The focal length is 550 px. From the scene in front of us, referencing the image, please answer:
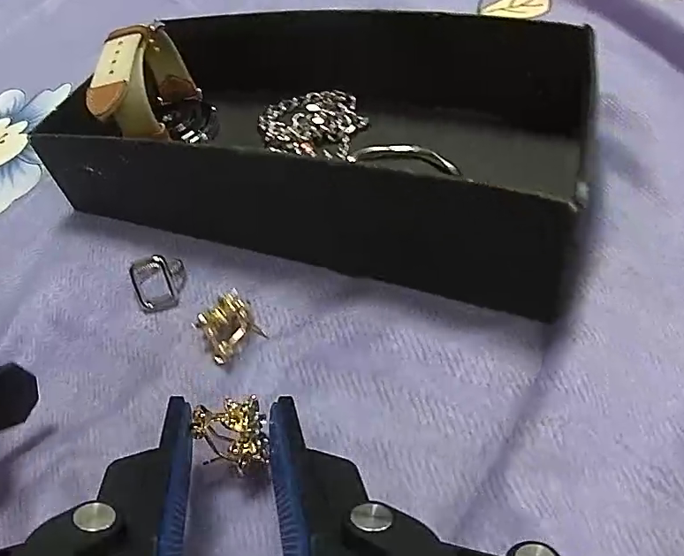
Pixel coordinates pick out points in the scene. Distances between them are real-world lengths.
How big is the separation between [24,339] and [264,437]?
4.02 inches

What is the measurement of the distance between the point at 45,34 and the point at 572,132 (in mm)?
387

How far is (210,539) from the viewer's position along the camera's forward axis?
0.116 meters

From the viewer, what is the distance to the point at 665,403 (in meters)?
0.116

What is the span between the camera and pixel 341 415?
0.135 meters

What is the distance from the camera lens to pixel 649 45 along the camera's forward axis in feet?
0.719

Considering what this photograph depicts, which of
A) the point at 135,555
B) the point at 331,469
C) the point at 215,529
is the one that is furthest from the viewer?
the point at 215,529

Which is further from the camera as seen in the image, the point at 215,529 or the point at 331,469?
the point at 215,529

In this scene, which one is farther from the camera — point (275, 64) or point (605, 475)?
point (275, 64)

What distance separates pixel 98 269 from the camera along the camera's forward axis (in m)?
0.186

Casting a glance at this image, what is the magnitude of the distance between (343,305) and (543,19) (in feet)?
0.646

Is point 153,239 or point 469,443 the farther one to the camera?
point 153,239

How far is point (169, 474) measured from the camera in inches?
3.51

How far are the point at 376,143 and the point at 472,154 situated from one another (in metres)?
0.037

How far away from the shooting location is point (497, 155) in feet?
0.619

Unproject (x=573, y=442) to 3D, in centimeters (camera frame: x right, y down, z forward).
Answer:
(5.5, 3.7, 11.5)

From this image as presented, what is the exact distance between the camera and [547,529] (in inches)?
4.05

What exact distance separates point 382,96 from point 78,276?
0.142 metres

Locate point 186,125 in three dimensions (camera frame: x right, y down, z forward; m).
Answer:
(-0.068, -0.069, 0.228)

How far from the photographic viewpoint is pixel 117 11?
35.4 centimetres

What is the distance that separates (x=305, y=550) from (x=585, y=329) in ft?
0.308

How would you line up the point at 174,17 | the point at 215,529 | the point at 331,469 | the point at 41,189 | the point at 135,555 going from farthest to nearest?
the point at 174,17, the point at 41,189, the point at 215,529, the point at 331,469, the point at 135,555

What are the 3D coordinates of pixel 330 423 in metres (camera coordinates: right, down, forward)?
(-0.002, 0.037, 0.134)
